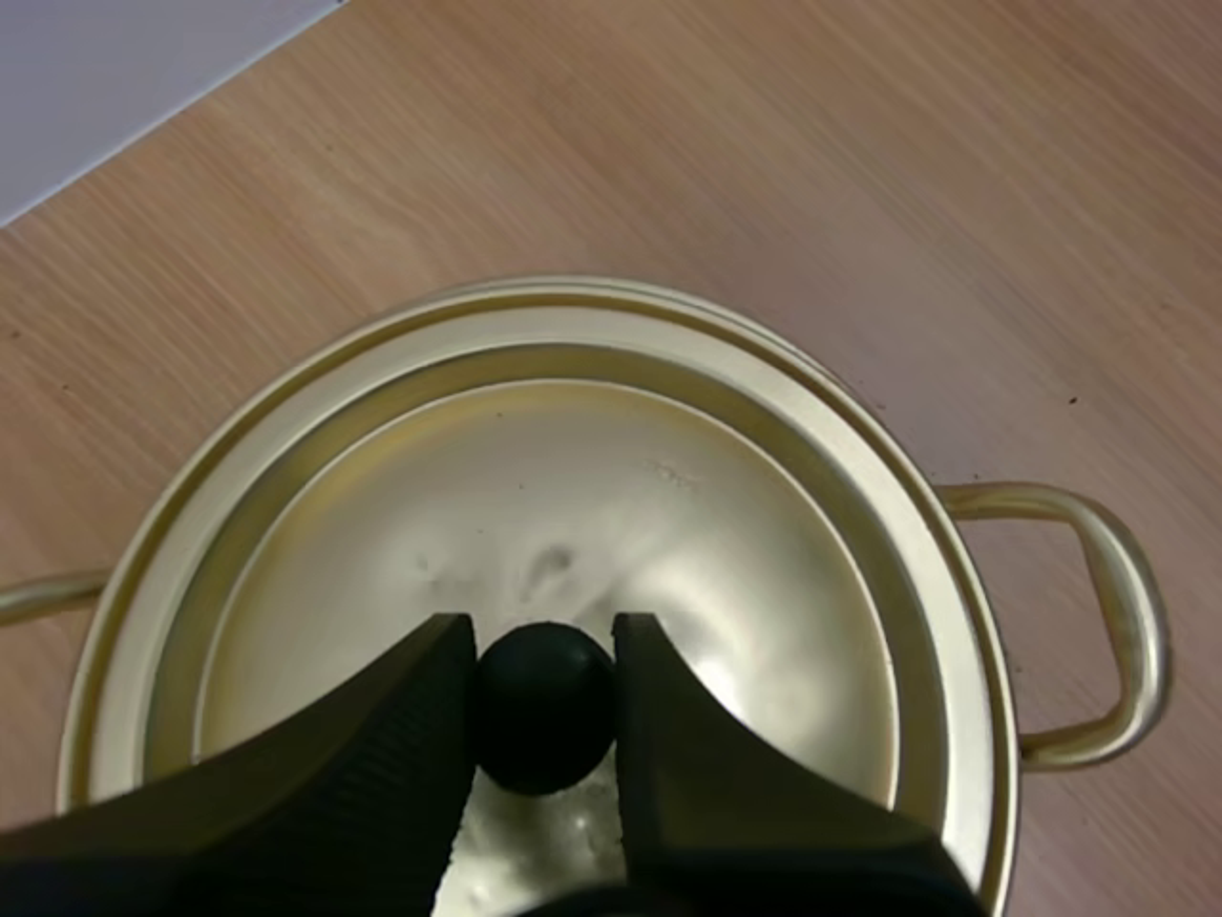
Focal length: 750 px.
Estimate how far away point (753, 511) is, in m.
0.145
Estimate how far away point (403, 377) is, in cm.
14.9
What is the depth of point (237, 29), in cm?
24.0
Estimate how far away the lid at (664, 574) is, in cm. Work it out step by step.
True size ≈ 16.1 cm
Endpoints: (146, 525), (982, 605)
Apparent size = √((982 − 146)² + (605 − 525)²) = 840 px
Depth = focal length × true size ÷ apparent size = 750 × 16.1 ÷ 840 = 14.4 cm
